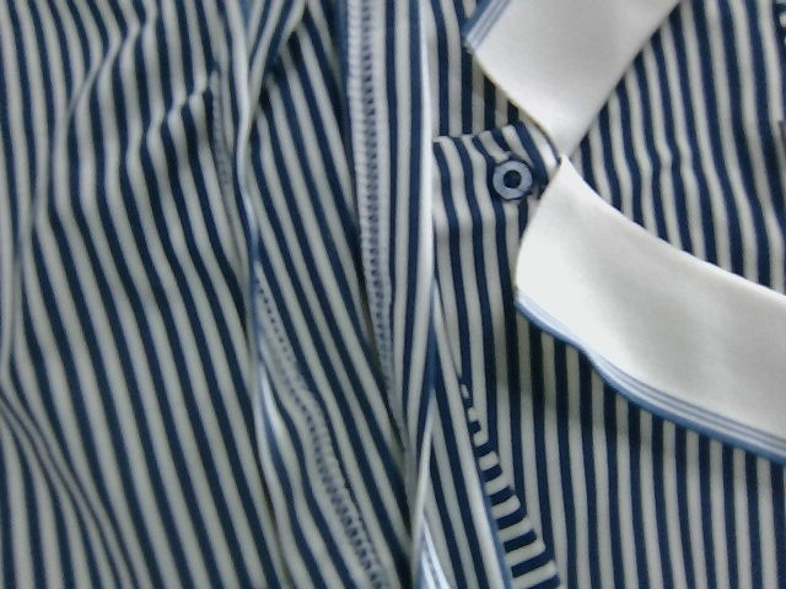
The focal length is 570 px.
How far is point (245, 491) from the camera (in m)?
0.14
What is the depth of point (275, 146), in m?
0.15
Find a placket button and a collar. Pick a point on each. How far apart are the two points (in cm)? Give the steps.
Placket button: at (511, 178), depth ≈ 14.6 cm
Collar: at (640, 295), depth ≈ 14.4 cm
Offset across the image ≈ 4.4 cm
Depth offset = 14.6 - 14.4 = 0.2 cm
Distance = √(offset across the image² + depth offset²) = √(4.4² + 0.2²) = 4.4 cm
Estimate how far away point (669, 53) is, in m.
0.15
